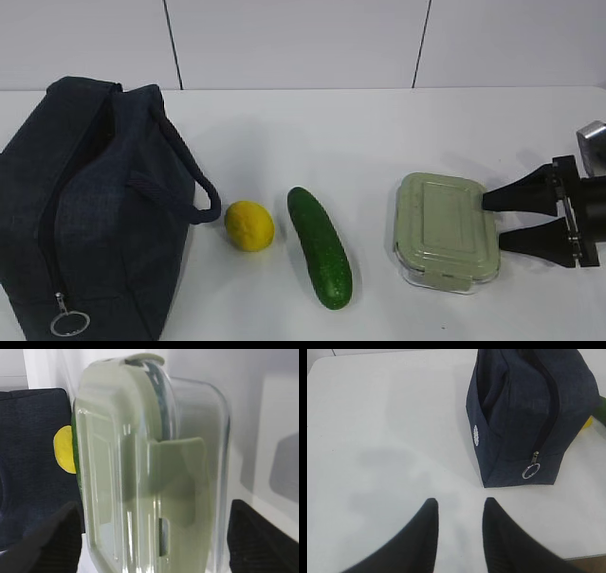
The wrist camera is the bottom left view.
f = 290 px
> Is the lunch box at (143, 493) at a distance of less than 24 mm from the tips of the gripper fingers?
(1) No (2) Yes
(2) Yes
